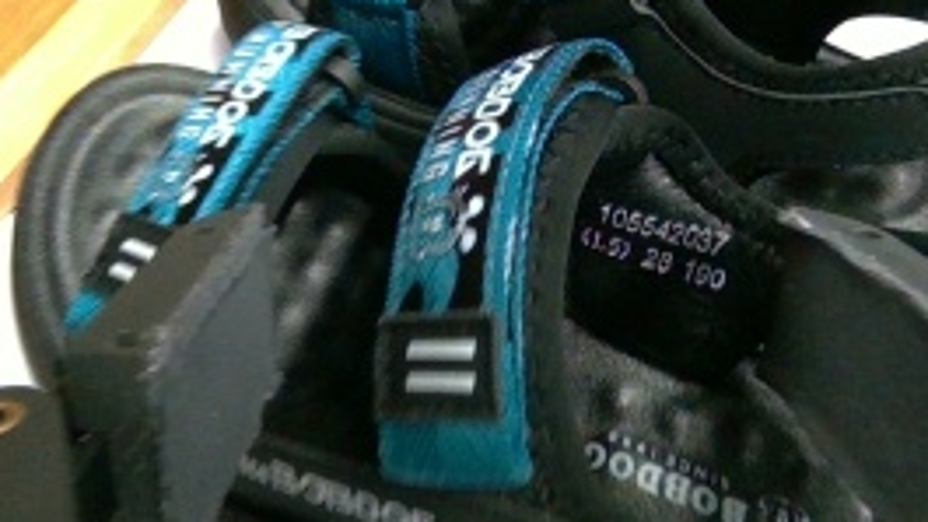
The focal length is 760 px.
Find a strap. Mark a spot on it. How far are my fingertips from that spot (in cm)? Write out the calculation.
Where the fingertips would meet: at (520, 254), depth ~ 11.4 cm
Strap: at (453, 387), depth ~ 9.4 cm
Ahead = object depth - fingertip depth = 9.4 - 11.4 = -2.0 cm
Right of the fingertips ~ -1.0 cm
Down from the fingertips ~ 1.5 cm
Straight-line distance = sqrt(ahead**2 + right**2 + down**2) = sqrt((-2.0)**2 + (-1.0)**2 + 1.5**2) = 2.7 cm
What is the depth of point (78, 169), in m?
0.149
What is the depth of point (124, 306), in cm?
7.5
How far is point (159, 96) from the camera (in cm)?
16.2
